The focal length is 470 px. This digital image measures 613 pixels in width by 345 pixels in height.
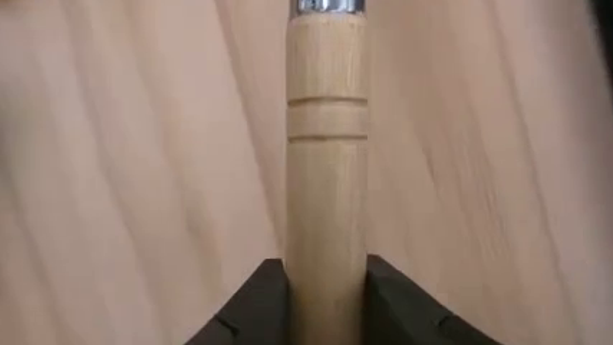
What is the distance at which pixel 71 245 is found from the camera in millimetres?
169

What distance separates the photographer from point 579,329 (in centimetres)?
18.0

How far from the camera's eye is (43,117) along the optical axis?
17.0cm

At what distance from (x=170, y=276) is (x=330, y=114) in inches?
4.37

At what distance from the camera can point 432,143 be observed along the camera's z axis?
17.9 centimetres

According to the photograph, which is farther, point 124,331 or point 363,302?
point 124,331

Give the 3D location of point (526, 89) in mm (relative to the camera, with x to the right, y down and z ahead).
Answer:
(82, -31, 182)

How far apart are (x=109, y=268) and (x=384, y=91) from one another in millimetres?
123

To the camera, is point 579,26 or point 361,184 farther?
point 579,26

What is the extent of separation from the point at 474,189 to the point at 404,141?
0.105ft

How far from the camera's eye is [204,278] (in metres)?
0.17

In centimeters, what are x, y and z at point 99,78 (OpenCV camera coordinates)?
(-7.8, -3.6, 17.2)

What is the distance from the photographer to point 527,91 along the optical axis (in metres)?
0.18

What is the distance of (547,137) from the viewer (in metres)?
0.18

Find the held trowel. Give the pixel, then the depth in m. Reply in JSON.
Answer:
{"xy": [328, 153], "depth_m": 0.089}

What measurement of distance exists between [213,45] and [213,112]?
0.03 metres

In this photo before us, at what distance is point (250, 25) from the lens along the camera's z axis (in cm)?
17.6
